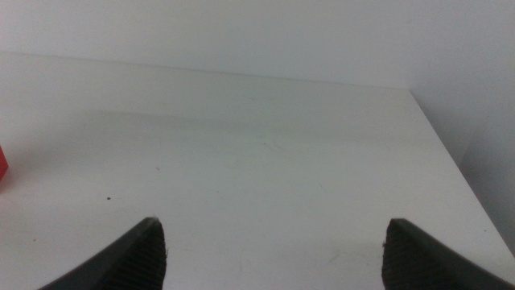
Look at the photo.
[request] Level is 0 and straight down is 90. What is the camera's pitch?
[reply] 31°
